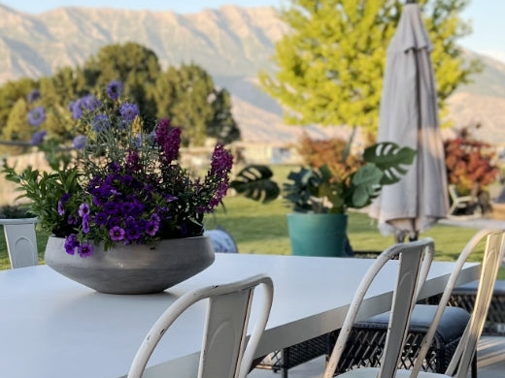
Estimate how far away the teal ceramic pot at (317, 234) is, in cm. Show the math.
Opposite edges: (288, 233), (346, 233)
True size ≈ 31.2 cm
Size in the image = 346 - 288 = 58 px
Focal length ≈ 1100 px
Distance from the camera = focal length · true size / size in the image = 1100 · 31.2 / 58 = 591.7 cm
